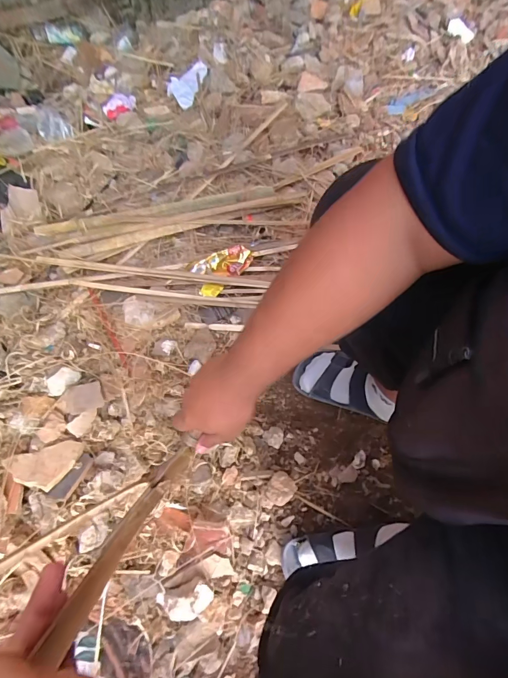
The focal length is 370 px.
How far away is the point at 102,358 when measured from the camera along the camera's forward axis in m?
0.727

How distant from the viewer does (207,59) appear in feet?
3.781

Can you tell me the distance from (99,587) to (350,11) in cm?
165.8

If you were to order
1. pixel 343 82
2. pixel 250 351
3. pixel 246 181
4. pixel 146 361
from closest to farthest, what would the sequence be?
pixel 250 351, pixel 146 361, pixel 246 181, pixel 343 82

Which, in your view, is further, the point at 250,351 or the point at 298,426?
the point at 298,426

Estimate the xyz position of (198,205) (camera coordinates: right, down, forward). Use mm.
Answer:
(-129, -312, 854)

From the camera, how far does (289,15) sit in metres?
1.211

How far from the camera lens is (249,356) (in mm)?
358

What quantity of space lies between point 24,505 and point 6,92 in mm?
1243

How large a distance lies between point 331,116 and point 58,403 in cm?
99.7

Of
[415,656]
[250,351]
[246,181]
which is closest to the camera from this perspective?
[415,656]

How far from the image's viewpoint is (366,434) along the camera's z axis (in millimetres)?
677

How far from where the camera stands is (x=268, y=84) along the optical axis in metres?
1.095

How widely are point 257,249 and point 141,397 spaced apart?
40.6 centimetres

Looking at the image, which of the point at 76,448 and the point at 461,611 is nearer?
the point at 461,611

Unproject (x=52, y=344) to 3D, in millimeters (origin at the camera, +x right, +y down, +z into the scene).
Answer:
(-404, 11, 736)

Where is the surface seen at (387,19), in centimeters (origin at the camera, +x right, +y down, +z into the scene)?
(41.8, -100.0, 113.1)

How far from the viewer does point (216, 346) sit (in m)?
0.769

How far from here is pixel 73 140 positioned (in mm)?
997

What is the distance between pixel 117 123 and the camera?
101.6 cm

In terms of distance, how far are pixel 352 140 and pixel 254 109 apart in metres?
0.289

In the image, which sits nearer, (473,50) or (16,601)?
(16,601)

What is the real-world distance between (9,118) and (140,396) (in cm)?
96.3
